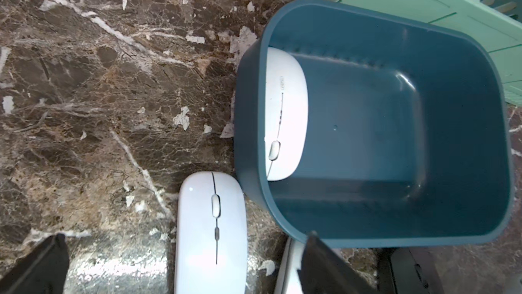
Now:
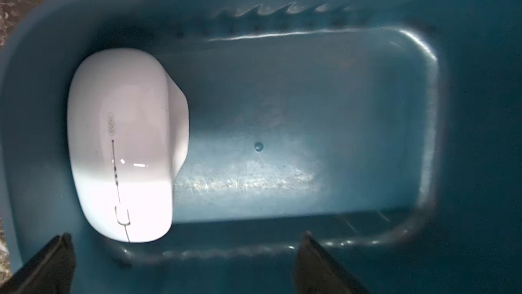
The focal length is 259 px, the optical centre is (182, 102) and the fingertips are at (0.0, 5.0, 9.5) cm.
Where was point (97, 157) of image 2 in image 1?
[272, 102]
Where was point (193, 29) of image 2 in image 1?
[304, 47]
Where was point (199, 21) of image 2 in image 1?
[312, 42]
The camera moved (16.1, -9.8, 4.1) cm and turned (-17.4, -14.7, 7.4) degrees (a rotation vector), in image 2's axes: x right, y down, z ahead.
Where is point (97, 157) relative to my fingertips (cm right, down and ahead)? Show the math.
Same point in image 1: (272, 102)
Lens distortion: small
Corrected for the turn = (272, 102) rotated by (17.4, 14.7, -7.4) degrees = (358, -5)
Disparity in x = 358 - 97 = 261 px
Pixels from centre = 358 - 182 = 176 px
Depth = (focal length * move right - pixels from centre * move ahead) / disparity = (259 * 16.1 - 176 * 4.1) / 261 = (4169.9 - 721.6) / 261 = 3448.3 / 261 = 13.2 cm
Right of the camera ~ -4.3 cm
Down from the camera ~ 2.6 cm
Offset = (right, down, depth) - fingertips = (-4.3, 2.6, 13.2) - (0.0, 5.0, 9.5) = (-4.3, -2.4, 3.7) cm
Between the fingers? no
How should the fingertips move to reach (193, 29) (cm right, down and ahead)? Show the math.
Same point in image 1: (304, 47)
Lens distortion: small
Corrected for the turn = (304, 47) rotated by (17.4, 14.7, -7.4) degrees = (410, -93)
Disparity in x = 410 - 193 = 217 px
Pixels from centre = 410 - 182 = 228 px
Depth = (focal length * move right - pixels from centre * move ahead) / disparity = (259 * 16.1 - 228 * 4.1) / 217 = (4169.9 - 934.8) / 217 = 3235.1 / 217 = 14.9 cm
Right of the camera ~ 0.6 cm
Down from the camera ~ -3.9 cm
Offset = (right, down, depth) - fingertips = (0.6, -3.9, 14.9) - (0.0, 5.0, 9.5) = (0.6, -8.9, 5.4) cm
Between the fingers? no
